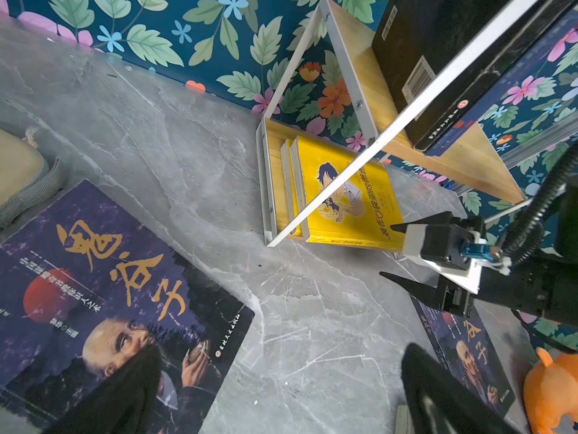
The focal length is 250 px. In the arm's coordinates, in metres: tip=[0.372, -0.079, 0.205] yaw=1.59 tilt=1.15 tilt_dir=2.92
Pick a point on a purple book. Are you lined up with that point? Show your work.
Purple book: pixel (82, 292)
Spot straight below the gripper: (184, 388)
Error right in the image ≈ -0.100 m
Error up in the image ≈ 0.062 m
Image right, in the arm's axes = (cos(yaw), sin(yaw)) = (cos(1.59), sin(1.59)) = (-0.019, 1.000)
Image up, in the arm's axes = (-sin(yaw), cos(yaw)) = (-1.000, -0.019)
Move = error right × image right + error up × image up = -0.100 × (-0.019, 1.000) + 0.062 × (-1.000, -0.019) = (-0.060, -0.101) m
Target = tip + move = (0.372, -0.079) + (-0.060, -0.101) = (0.312, -0.180) m
Distance to move = √((-0.060)² + (-0.101)²) = 0.117 m
Lined up (within 0.02 m)? 0.117 ≥ 0.02, so no
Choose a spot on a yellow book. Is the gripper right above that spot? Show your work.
Yellow book: pixel (354, 218)
Spot straight below the gripper: (184, 388)
Error right in the image ≈ 0.188 m
Error up in the image ≈ 0.198 m
Image right, in the arm's axes = (cos(yaw), sin(yaw)) = (cos(1.59), sin(1.59)) = (-0.019, 1.000)
Image up, in the arm's axes = (-sin(yaw), cos(yaw)) = (-1.000, -0.019)
Move = error right × image right + error up × image up = 0.188 × (-0.019, 1.000) + 0.198 × (-1.000, -0.019) = (-0.202, 0.184) m
Target = tip + move = (0.372, -0.079) + (-0.202, 0.184) = (0.170, 0.105) m
Distance to move = √((-0.202)² + 0.184²) = 0.273 m
Lined up (within 0.02 m)? 0.273 ≥ 0.02, so no
